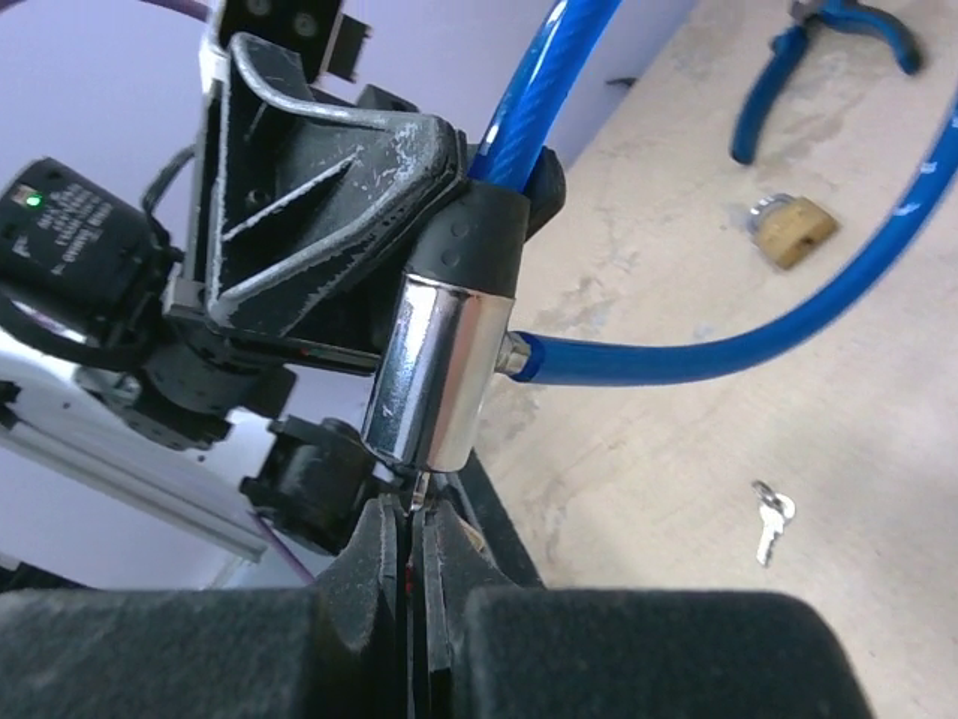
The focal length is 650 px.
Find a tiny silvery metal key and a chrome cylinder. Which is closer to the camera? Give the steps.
Tiny silvery metal key: pixel (777, 508), depth ≈ 30.5 cm
Chrome cylinder: pixel (434, 375), depth ≈ 12.6 cm
Depths: 12.6 < 30.5
Closer: chrome cylinder
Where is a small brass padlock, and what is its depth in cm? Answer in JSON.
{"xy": [791, 225], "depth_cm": 37.5}
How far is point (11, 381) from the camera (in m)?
0.441
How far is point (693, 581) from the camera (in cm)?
32.2
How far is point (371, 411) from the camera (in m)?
0.135
